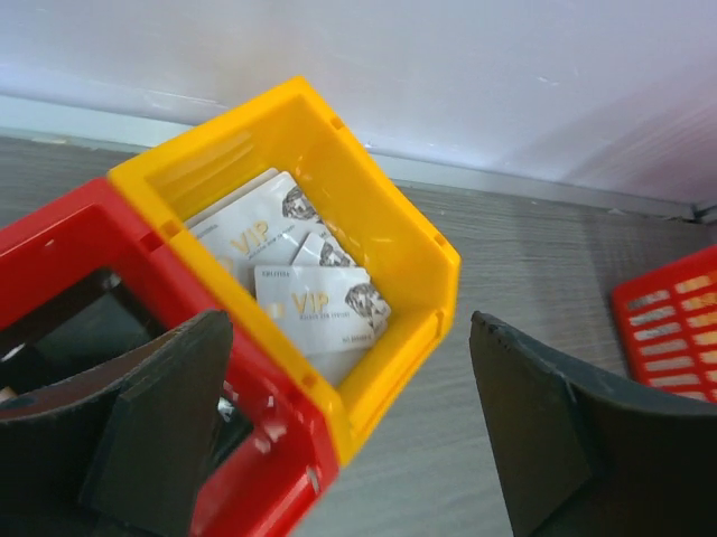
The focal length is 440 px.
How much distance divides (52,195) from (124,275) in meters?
0.069

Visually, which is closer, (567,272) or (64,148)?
(64,148)

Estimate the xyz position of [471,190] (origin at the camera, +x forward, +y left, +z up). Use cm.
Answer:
(40.3, -10.2, 7.4)

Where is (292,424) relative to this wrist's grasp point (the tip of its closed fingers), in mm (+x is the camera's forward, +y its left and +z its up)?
(47, 26, -51)

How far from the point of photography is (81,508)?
0.226 ft

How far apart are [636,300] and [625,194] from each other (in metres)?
0.197

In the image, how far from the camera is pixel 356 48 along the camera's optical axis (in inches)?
10.31

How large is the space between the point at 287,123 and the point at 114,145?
117mm

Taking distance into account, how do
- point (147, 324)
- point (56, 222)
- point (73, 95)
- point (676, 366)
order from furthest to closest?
1. point (676, 366)
2. point (73, 95)
3. point (147, 324)
4. point (56, 222)

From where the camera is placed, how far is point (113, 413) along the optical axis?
0.077m

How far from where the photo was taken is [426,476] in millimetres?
291

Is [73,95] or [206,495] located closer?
[206,495]

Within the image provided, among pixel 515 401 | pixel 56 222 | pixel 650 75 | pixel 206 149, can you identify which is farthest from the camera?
pixel 650 75

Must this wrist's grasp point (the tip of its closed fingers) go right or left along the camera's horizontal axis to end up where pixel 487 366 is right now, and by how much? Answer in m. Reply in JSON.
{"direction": "right", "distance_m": 0.041}

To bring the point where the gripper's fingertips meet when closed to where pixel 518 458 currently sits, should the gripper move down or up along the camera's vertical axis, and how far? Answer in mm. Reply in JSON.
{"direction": "down", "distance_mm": 28}

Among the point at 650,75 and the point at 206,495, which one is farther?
the point at 650,75

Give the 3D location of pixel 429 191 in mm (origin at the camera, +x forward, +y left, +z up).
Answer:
(372, -59, 67)

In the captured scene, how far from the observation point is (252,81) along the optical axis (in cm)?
27.8

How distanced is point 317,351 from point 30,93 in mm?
231

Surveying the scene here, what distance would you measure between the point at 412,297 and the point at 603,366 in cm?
23.1

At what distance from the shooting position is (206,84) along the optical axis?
0.276 metres

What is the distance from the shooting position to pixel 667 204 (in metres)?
0.573

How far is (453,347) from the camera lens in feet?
1.093

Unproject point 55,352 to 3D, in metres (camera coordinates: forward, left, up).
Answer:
(0.217, 0.152, -0.041)

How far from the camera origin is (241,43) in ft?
0.810

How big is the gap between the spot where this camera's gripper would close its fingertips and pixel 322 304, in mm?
132

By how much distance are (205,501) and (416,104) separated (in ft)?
0.940
